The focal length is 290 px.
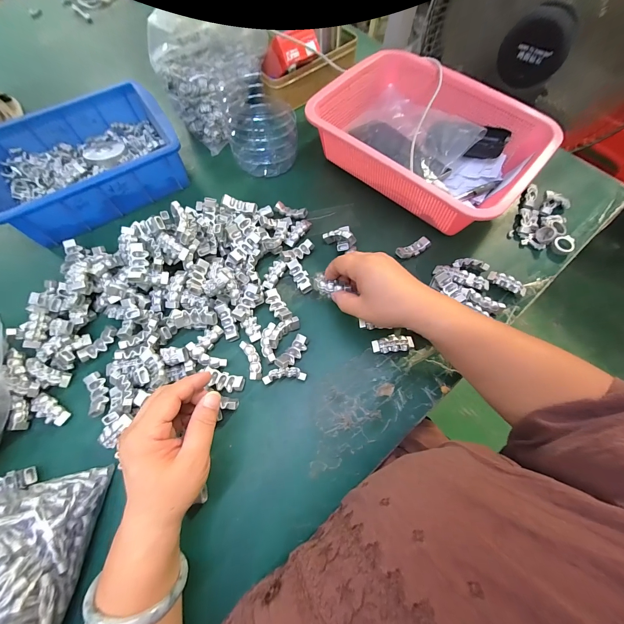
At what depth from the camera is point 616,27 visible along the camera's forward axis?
44.4 centimetres

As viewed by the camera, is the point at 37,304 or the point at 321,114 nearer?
the point at 37,304

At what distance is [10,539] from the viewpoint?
22.7 centimetres

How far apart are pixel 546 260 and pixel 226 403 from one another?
1.499 feet

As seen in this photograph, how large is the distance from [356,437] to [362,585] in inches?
5.83

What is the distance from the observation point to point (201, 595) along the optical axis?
256 millimetres

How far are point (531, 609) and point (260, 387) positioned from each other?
25.6 centimetres

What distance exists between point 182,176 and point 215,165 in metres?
0.076

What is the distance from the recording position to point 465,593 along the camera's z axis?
0.466 ft

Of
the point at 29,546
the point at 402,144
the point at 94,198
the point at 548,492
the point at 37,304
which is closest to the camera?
the point at 548,492

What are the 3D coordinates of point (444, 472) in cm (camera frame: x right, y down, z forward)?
(9.6, 11.7, 20.9)

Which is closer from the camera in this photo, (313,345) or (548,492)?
(548,492)

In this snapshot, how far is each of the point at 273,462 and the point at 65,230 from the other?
16.07 inches

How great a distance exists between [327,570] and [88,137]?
24.85 inches

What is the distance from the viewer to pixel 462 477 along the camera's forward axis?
199mm

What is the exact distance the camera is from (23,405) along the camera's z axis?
309mm

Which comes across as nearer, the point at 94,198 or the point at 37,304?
the point at 37,304

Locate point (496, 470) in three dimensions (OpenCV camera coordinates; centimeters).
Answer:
(13.1, 11.2, 20.4)

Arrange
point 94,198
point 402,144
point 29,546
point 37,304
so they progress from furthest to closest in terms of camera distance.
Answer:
point 402,144 > point 94,198 > point 37,304 > point 29,546

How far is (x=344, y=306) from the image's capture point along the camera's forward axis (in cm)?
31.4

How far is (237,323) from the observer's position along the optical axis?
35.3cm

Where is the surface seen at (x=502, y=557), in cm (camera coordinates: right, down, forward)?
(9.7, 12.5, 14.7)

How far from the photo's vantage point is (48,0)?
2.079ft
